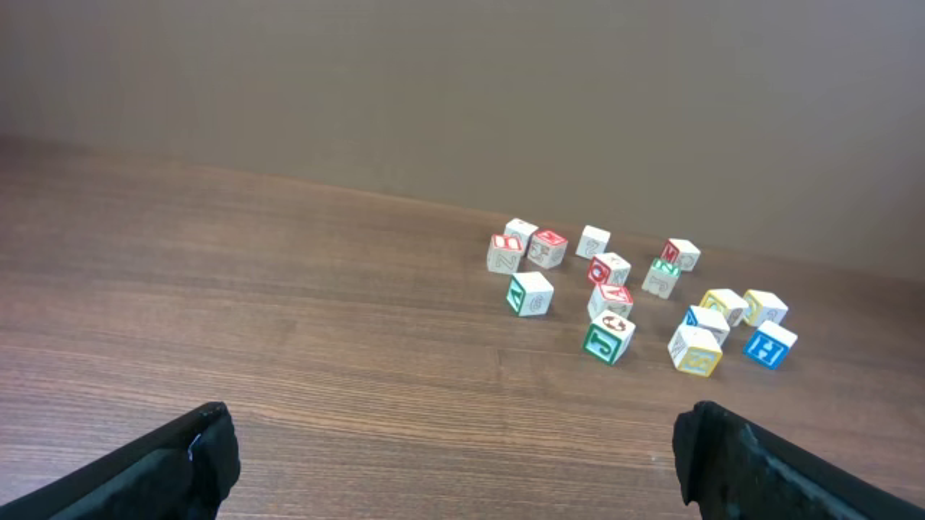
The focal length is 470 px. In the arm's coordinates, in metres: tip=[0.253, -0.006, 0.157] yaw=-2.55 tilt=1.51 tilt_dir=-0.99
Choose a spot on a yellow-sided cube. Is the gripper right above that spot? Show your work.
Yellow-sided cube: pixel (695, 351)
Spot straight below the gripper: below the image
Offset right in the image ≈ 0.224 m
Offset up in the image ≈ 0.235 m
Image right, in the arm's axes = (cos(yaw), sin(yaw)) = (cos(-2.55), sin(-2.55)) = (-0.830, -0.558)
Image up, in the arm's axes = (-sin(yaw), cos(yaw)) = (0.558, -0.830)
Move = offset right × image right + offset up × image up = 0.224 × (-0.830, -0.558) + 0.235 × (0.558, -0.830) = (-0.055, -0.320) m
Goal = tip + move = (0.253, -0.006) + (-0.055, -0.320) = (0.198, -0.326) m
Length of the move = √((-0.055)² + (-0.320)²) = 0.325 m
Lined up (within 0.02 m)? 0.325 ≥ 0.02, so no
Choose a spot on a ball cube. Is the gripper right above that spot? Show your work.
Ball cube: pixel (769, 345)
Spot straight below the gripper: below the image
Offset right in the image ≈ 0.313 m
Offset up in the image ≈ 0.265 m
Image right, in the arm's axes = (cos(yaw), sin(yaw)) = (cos(-2.55), sin(-2.55)) = (-0.830, -0.558)
Image up, in the arm's axes = (-sin(yaw), cos(yaw)) = (0.558, -0.830)
Move = offset right × image right + offset up × image up = 0.313 × (-0.830, -0.558) + 0.265 × (0.558, -0.830) = (-0.112, -0.395) m
Goal = tip + move = (0.253, -0.006) + (-0.112, -0.395) = (0.141, -0.401) m
Length of the move = √((-0.112)² + (-0.395)²) = 0.411 m
Lined up (within 0.02 m)? 0.411 ≥ 0.02, so no
